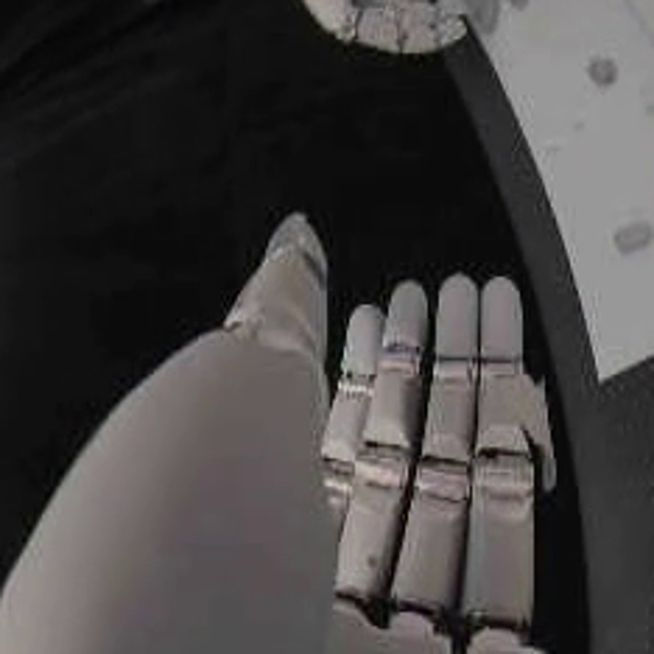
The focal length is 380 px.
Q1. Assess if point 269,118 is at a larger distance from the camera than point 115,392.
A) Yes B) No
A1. A) Yes

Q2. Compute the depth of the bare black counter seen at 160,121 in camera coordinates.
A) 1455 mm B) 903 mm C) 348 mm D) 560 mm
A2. B) 903 mm

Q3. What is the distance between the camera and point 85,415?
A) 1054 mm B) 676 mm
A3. B) 676 mm

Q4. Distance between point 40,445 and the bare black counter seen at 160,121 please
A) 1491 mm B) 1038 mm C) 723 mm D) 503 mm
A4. C) 723 mm

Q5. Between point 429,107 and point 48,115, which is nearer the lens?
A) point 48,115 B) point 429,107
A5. B) point 429,107

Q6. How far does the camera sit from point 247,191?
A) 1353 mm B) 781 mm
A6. B) 781 mm

